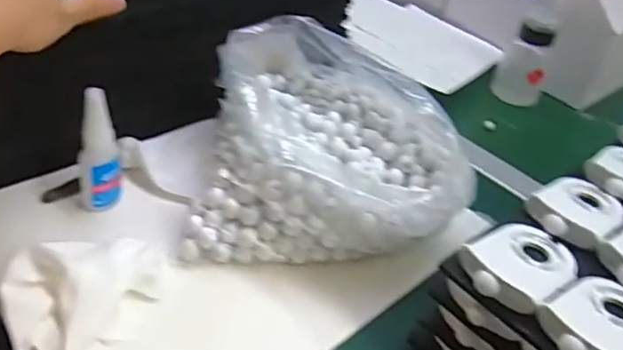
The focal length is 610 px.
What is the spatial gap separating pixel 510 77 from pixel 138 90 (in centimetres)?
50.0

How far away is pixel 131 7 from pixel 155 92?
87 mm

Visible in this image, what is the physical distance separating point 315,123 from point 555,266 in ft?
0.813

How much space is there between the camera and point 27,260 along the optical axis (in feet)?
1.456

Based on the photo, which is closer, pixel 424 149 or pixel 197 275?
pixel 197 275

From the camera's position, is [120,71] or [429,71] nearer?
[120,71]

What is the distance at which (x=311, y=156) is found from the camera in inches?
18.91

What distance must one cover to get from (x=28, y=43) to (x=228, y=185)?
0.179 meters

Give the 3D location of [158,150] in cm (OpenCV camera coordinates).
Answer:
(-14.9, -2.4, 59.5)

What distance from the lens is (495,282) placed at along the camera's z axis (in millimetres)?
379

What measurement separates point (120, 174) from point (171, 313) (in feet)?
0.470

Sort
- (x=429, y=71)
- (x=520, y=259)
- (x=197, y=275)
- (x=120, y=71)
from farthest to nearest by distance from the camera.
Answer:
(x=429, y=71), (x=120, y=71), (x=197, y=275), (x=520, y=259)

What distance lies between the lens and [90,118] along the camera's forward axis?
476 mm

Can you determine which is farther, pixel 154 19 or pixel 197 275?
pixel 154 19

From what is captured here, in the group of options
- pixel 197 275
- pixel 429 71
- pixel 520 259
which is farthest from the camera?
pixel 429 71

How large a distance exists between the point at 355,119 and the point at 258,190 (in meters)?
0.150

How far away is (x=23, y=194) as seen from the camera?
0.522m

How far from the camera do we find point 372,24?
0.865 metres

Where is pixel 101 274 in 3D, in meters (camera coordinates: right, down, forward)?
(-0.149, 0.071, 0.438)

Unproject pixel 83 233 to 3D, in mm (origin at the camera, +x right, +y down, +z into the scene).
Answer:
(-189, 48, 508)

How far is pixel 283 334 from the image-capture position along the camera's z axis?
18.01 inches

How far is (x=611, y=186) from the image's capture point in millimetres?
499

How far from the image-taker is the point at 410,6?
3.130 ft
